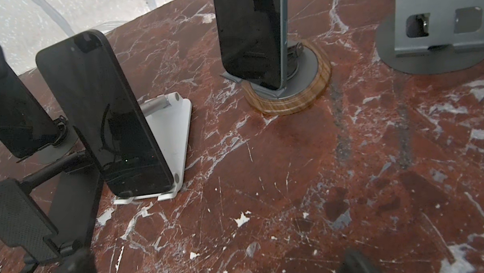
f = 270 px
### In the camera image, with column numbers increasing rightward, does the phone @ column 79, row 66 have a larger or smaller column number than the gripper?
Smaller.

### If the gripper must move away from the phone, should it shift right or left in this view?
Right.

